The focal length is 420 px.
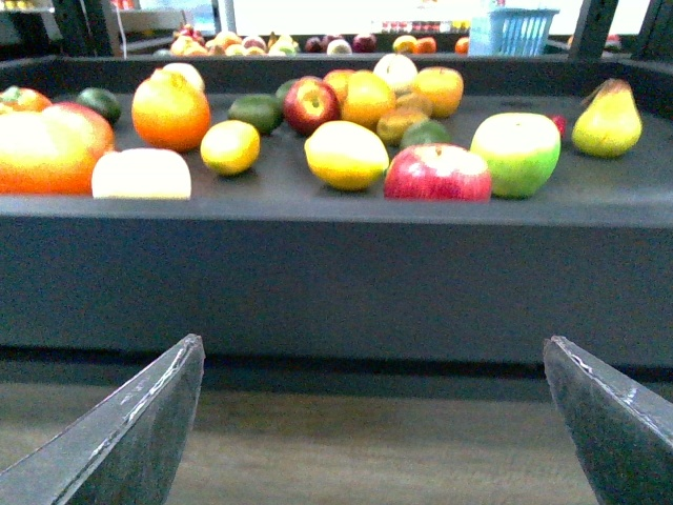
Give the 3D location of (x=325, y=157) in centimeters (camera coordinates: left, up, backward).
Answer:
(1.1, 9.8, -40.9)

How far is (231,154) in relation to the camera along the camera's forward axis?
44.9cm

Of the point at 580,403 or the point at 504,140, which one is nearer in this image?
the point at 580,403

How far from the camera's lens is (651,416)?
7.1cm

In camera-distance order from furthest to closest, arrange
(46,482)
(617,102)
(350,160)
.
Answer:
(617,102)
(350,160)
(46,482)

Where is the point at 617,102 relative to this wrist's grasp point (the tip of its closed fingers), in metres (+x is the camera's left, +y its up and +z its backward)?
(-0.336, 0.212, -0.407)

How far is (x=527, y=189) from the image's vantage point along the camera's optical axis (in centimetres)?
39.1

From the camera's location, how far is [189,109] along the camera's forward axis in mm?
524

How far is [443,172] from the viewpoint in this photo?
0.316m

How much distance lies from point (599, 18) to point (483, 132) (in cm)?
60.0

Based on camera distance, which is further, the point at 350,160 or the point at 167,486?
the point at 350,160

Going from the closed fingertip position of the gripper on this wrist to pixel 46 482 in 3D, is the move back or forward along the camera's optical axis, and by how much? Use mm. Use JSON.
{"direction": "back", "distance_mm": 43}

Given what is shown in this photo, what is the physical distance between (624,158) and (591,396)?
1.792 feet

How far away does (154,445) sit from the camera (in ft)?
0.255

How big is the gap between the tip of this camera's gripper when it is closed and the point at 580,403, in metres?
0.046

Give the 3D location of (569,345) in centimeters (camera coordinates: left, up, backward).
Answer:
(-5.2, -2.0, -9.2)

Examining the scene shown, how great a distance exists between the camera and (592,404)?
3.28 inches

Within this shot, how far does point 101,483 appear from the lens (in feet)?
0.209

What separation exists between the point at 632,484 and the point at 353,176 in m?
0.355

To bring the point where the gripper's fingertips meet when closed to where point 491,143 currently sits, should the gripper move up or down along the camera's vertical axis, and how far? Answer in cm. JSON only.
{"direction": "up", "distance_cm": 12.8}

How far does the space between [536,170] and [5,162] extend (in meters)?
0.444

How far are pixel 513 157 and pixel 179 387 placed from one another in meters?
0.366

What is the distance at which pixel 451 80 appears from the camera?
653 millimetres

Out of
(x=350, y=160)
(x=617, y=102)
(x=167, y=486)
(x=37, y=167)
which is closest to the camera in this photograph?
(x=167, y=486)

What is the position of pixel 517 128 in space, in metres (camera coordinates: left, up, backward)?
(-0.167, 0.119, -0.383)

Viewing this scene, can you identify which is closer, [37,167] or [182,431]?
[182,431]
